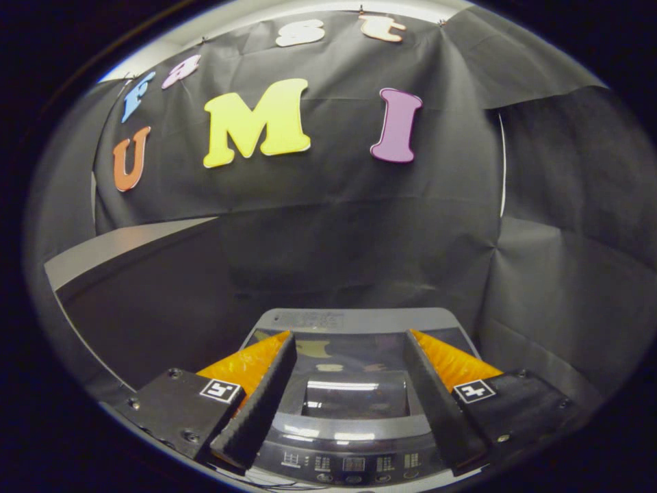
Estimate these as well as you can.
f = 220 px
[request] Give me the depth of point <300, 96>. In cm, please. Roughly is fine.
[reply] Roughly 35 cm.
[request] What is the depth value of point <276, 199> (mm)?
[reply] 436 mm, roughly.
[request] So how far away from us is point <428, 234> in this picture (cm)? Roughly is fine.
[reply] Maybe 43 cm.
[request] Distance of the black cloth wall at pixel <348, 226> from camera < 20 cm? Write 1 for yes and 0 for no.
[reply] 0
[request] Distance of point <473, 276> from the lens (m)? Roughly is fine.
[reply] Its depth is about 0.44 m.
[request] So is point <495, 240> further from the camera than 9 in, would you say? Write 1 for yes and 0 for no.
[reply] 1
